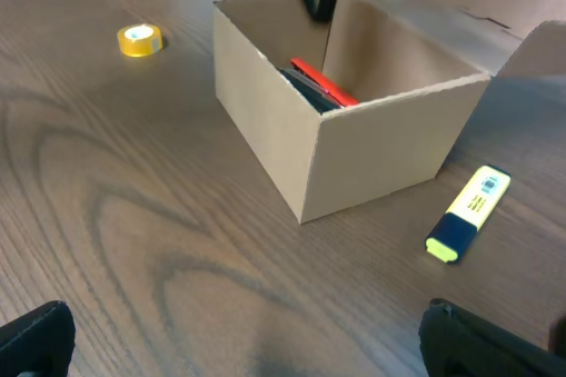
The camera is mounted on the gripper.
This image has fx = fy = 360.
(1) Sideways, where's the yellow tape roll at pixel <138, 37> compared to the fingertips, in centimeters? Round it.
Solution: Should be 13 cm to the left.
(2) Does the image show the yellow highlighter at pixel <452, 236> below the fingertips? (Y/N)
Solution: N.
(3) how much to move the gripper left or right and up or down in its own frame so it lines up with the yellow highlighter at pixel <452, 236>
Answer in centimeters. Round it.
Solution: Shift 15 cm to the right and 6 cm down.
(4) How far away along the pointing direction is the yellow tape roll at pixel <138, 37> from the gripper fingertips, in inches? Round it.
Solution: It's 17 in.
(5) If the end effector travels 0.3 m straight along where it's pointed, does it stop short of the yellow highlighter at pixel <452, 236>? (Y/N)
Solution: N.
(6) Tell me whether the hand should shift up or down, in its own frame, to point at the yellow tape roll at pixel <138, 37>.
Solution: In the tool frame, the vertical direction toward the yellow tape roll at pixel <138, 37> is up.
